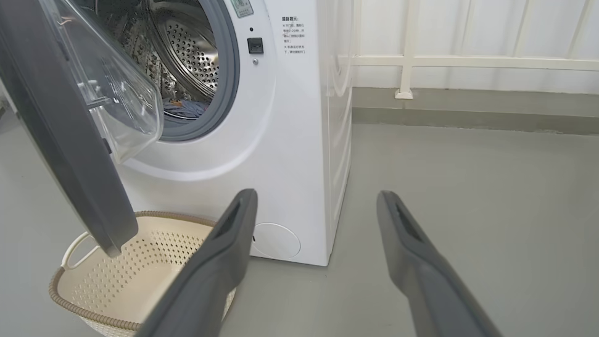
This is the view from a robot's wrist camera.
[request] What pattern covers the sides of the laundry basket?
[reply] Rows of small holes
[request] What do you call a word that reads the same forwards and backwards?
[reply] A word that reads the same in both directions is called a palindrome.
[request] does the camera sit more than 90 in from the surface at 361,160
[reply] no
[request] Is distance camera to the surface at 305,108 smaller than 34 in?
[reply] yes
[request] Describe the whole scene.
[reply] A white front-loading washing machine stands on a grey floor with its round door swung open and some bluish fabric in the drum. A cream laundry basket with a brownish rim sits on the floor in front of it, and a white railing runs along a low ledge behind. Two dark grey gripper fingers reach in from the bottom of the view.
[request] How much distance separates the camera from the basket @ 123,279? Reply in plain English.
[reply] Maybe 24.0 in.
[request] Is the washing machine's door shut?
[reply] No, it's open.
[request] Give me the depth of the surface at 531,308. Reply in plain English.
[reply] The surface at 531,308 sits about 19.9 in away.
